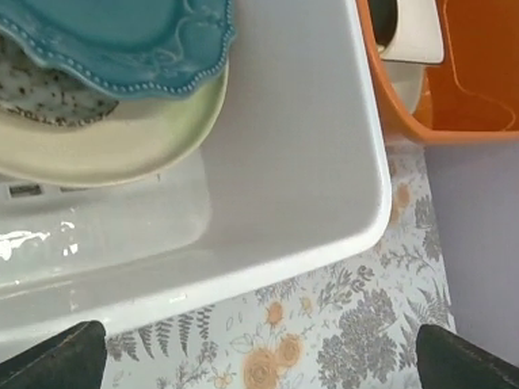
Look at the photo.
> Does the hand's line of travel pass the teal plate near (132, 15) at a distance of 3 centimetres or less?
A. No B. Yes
A
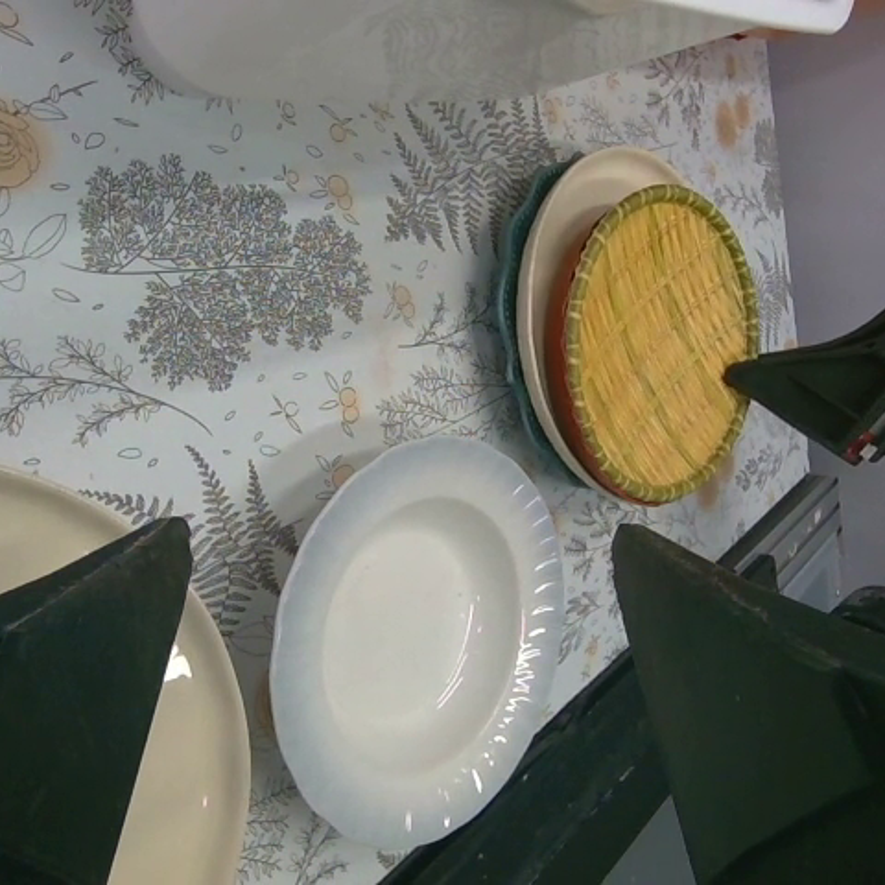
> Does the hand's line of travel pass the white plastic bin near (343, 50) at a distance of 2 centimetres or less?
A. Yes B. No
B
